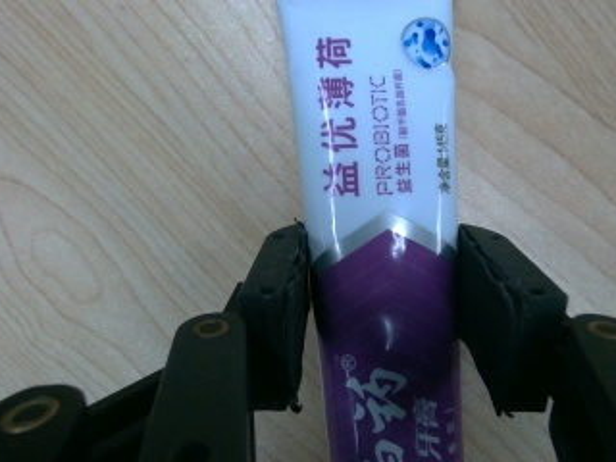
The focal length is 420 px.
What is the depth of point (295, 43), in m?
0.10
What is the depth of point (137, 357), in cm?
11.4
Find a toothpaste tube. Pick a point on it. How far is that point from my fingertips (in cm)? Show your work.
Where the fingertips would meet: at (378, 255), depth ≈ 11.2 cm
Toothpaste tube: at (368, 45), depth ≈ 9.6 cm
Forward = object depth - fingertip depth = 9.6 - 11.2 = -1.6 cm
Right of the fingertips ≈ -0.4 cm
Down from the fingertips ≈ -4.9 cm
Total distance = √(forward² + right² + down²) = √((-1.6)² + (-0.4)² + (-4.9)²) = 5.2 cm
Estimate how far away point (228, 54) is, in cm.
11.2
